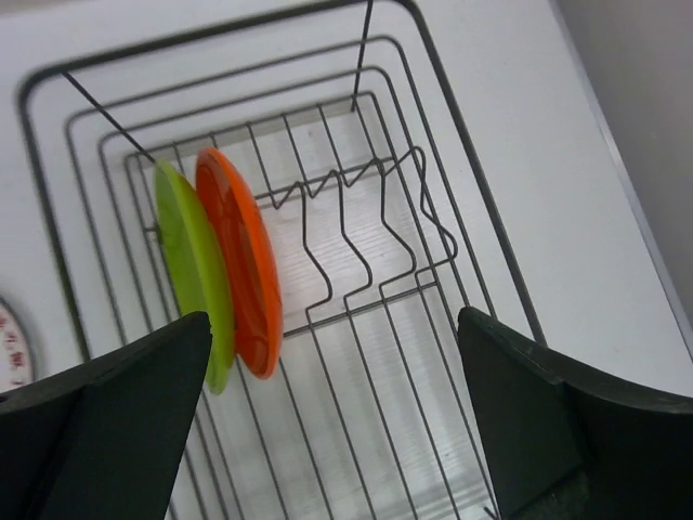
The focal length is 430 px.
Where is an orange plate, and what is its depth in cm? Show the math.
Location: (227, 199)
Endpoints: (217, 150), (271, 372)
Size in pixels = sqrt((271 - 217)^2 + (372 - 150)^2) = 228 px
Real size ≈ 13.0 cm
Distance = focal length * real size / size in pixels = 430 * 13.0 / 228 = 24.5 cm
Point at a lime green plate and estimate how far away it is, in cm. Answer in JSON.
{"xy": [193, 257], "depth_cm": 21.0}
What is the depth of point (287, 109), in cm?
37.1
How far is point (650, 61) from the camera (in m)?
0.386
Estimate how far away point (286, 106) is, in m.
0.371
